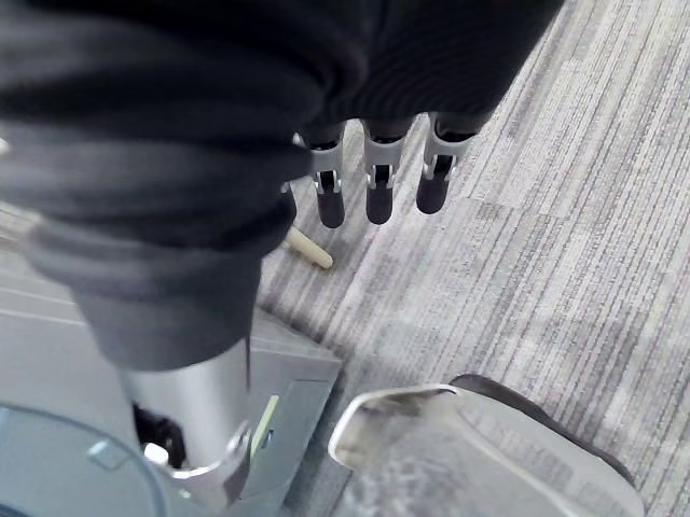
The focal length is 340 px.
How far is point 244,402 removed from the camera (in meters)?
0.082

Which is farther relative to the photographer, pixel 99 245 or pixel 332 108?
pixel 332 108

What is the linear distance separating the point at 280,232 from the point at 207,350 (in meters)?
0.027

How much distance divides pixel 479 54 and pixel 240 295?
0.070 meters

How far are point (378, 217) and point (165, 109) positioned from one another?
15.4cm

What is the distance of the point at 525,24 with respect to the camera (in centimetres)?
6.6

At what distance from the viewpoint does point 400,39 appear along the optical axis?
0.064m

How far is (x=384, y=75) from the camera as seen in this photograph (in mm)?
73

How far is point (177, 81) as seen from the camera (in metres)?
0.042

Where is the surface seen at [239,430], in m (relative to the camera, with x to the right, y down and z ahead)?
(-0.022, 0.038, 0.083)

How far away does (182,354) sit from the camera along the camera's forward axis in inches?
2.56

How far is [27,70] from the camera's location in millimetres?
39

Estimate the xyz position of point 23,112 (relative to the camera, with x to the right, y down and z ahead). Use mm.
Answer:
(-38, -20, 42)

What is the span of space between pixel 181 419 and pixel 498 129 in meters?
0.653

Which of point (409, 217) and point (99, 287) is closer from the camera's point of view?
point (99, 287)

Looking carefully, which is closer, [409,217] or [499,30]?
[499,30]

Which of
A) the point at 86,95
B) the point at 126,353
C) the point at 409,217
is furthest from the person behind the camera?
the point at 409,217

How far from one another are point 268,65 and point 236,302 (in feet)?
0.132

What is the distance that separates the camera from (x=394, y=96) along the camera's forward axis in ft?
0.266

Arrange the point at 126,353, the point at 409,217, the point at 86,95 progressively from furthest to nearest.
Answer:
the point at 409,217
the point at 126,353
the point at 86,95

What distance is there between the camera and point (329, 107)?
0.262 feet

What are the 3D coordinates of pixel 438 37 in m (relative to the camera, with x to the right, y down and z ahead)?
(0.021, -0.046, 0.065)

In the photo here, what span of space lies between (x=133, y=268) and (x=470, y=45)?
0.076 metres
